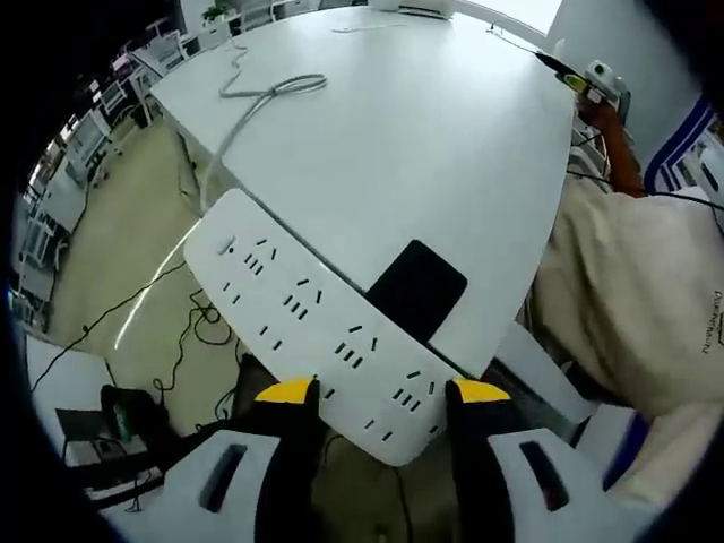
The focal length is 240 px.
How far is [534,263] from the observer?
6.70 inches

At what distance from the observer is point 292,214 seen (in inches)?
6.57

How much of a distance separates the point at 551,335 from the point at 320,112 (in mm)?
411

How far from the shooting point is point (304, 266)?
0.140 meters

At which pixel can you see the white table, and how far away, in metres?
[430,147], 0.202 metres

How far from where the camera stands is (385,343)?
5.06 inches

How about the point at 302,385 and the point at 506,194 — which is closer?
the point at 302,385

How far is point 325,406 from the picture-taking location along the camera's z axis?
117 millimetres

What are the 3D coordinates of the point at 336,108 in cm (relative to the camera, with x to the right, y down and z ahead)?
(-4.7, -18.3, 21.8)

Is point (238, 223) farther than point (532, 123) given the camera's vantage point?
No

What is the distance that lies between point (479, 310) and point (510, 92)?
0.422 m

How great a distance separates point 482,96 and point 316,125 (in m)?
0.257

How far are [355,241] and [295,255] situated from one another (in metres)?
0.043

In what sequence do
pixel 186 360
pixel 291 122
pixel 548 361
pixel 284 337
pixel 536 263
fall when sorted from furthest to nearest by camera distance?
pixel 186 360 → pixel 548 361 → pixel 291 122 → pixel 536 263 → pixel 284 337

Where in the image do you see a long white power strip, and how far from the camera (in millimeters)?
(306, 317), 131 millimeters

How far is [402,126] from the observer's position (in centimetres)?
21.2

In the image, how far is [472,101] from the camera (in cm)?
25.2

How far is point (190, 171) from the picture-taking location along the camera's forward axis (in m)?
0.670

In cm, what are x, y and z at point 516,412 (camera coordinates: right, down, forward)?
(5.4, 5.5, 6.9)
